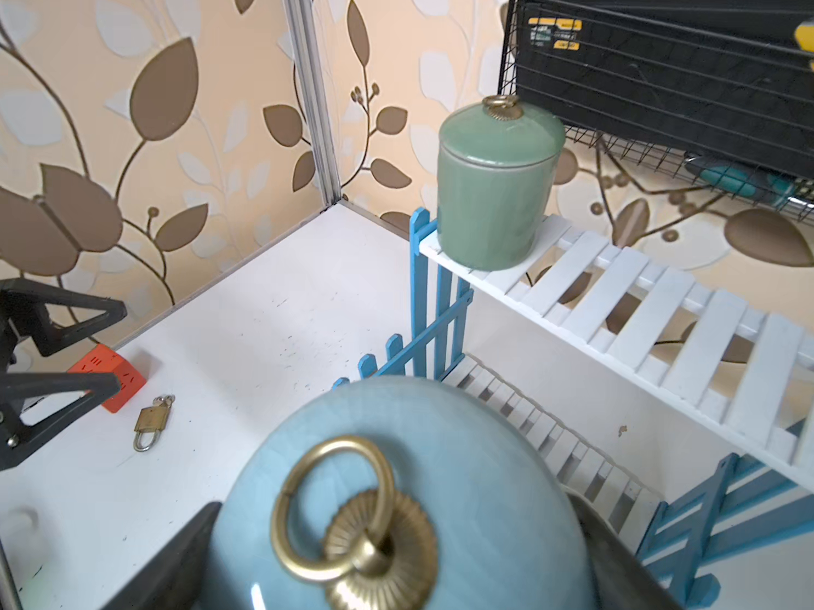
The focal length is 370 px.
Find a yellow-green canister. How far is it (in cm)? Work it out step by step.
Position in the image: (502, 138)
Edges: (438, 166), (548, 197)
Span in pixels = sqrt((548 - 438)^2 + (197 - 166)^2) = 114 px
Actual span ≈ 7.4 cm
Depth = focal length * actual span / span in pixels = 370 * 7.4 / 114 = 24.0 cm
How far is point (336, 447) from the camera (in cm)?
7.9
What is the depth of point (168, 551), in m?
0.08
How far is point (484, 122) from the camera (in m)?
0.23
